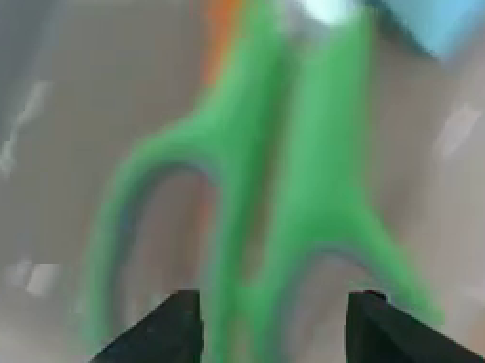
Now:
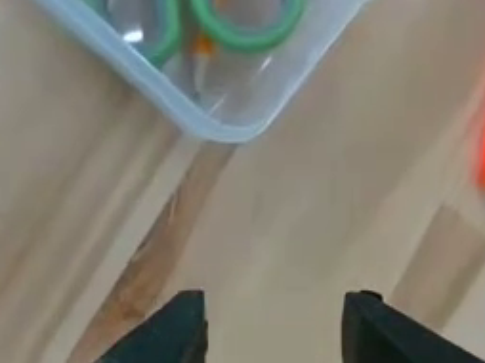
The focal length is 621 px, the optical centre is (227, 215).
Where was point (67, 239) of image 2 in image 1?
out of view
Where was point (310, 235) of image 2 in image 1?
out of view
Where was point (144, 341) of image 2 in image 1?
on the gripper
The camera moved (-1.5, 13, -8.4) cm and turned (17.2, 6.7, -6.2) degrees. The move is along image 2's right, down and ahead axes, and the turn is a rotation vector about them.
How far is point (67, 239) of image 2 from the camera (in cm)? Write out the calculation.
In image 1: out of view, so can't triangulate
Depth ≈ 20.7 cm
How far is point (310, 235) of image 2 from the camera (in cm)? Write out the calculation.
In image 1: out of view, so can't triangulate
Depth ≈ 23.0 cm
